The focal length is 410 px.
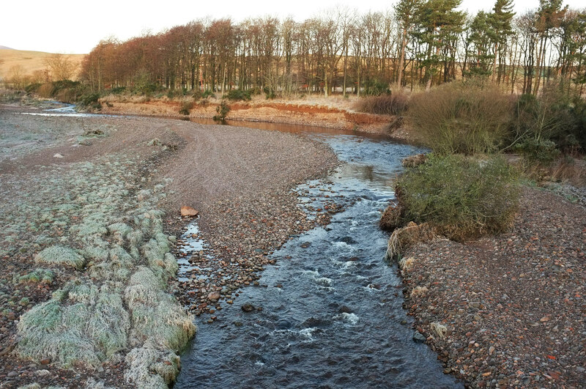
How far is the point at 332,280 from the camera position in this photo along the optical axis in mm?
11195

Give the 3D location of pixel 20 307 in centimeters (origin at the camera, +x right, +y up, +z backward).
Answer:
(-568, -235, -851)

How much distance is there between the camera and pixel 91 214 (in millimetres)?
14133

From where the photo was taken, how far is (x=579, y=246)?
11.5 m

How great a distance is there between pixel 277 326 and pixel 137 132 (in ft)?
93.6

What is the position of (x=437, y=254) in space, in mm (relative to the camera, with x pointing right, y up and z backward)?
(4131, -1715, -11664)

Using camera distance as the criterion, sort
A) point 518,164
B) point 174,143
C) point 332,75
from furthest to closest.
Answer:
point 332,75 → point 174,143 → point 518,164

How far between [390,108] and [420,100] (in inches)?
774

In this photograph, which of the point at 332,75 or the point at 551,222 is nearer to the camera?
the point at 551,222

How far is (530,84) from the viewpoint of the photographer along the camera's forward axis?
51.2 meters

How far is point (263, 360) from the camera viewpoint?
26.2ft

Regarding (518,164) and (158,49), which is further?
(158,49)

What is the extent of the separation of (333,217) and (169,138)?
19.5 m

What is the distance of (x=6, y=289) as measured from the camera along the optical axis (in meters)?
9.04

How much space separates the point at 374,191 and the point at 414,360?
12.4 meters

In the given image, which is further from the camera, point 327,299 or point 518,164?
point 518,164

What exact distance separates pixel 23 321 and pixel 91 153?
62.0 feet

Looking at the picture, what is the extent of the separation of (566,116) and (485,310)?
19.9m

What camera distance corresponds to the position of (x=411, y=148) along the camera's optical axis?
107 feet

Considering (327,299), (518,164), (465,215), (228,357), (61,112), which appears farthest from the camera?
(61,112)

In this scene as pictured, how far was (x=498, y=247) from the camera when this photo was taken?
11969 mm

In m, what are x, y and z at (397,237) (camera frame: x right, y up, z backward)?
(3.26, -1.35, -12.77)

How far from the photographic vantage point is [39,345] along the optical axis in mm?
7359
